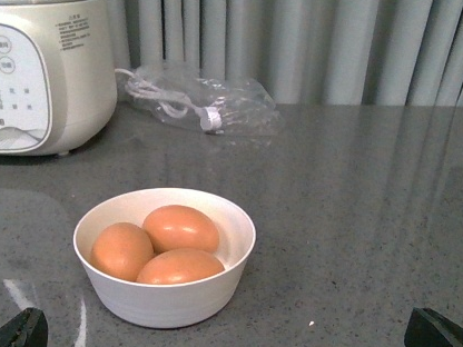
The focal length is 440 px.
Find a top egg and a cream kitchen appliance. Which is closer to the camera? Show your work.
Top egg: pixel (173, 226), depth ≈ 31.0 cm
Cream kitchen appliance: pixel (9, 48), depth ≈ 42.1 cm
Depths: 31.0 < 42.1
Closer to the camera: top egg
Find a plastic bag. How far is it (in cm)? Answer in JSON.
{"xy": [170, 90], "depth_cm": 66.1}
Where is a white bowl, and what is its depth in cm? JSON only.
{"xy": [150, 305], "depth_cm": 25.6}
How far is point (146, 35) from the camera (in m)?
0.670
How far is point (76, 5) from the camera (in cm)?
44.2
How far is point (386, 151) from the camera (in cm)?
53.2
